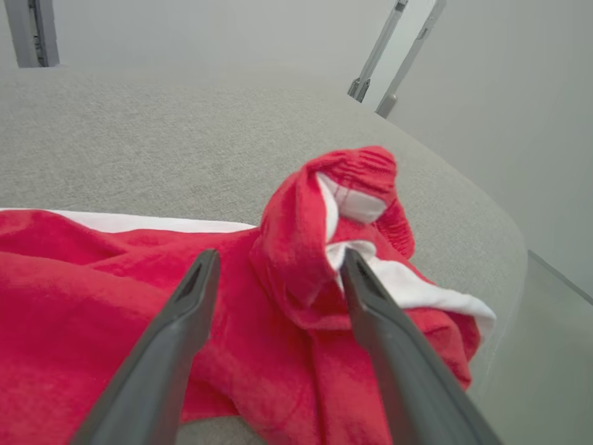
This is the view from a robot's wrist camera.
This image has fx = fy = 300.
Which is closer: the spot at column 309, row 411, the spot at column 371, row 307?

the spot at column 371, row 307

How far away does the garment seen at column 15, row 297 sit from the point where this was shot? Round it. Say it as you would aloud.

eleven centimetres

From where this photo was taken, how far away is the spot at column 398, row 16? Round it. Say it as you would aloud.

one hundred two centimetres

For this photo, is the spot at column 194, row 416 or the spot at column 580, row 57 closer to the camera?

the spot at column 194, row 416

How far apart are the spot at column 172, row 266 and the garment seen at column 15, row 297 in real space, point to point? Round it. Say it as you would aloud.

six centimetres

